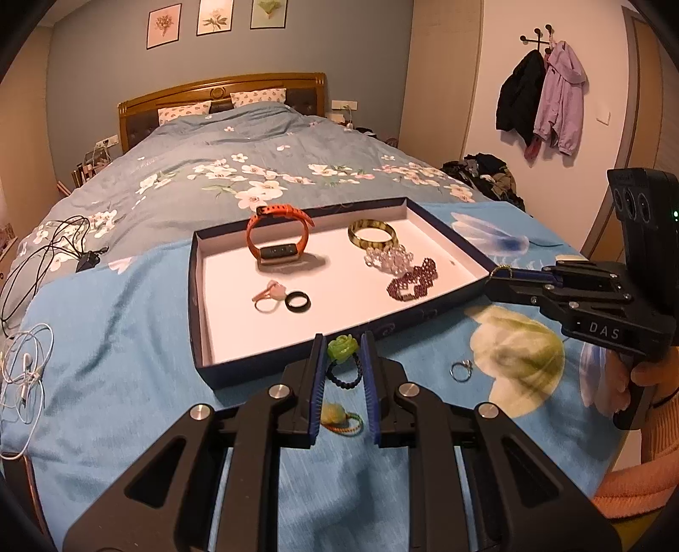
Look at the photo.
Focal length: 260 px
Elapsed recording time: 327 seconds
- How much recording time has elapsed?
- The elapsed recording time is 327 seconds.
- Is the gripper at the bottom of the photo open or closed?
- The gripper is partly open, with a gap between its two jaws.
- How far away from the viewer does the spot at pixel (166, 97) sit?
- 134.9 centimetres.
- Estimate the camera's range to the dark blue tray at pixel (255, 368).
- 16.2 centimetres.
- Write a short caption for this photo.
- Sorting bracelets and rings in a bedroom
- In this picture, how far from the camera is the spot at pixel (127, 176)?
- 71.5 centimetres.
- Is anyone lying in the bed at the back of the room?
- No, nobody is lying in the bed.
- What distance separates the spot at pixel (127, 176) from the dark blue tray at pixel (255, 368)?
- 106.0 centimetres.
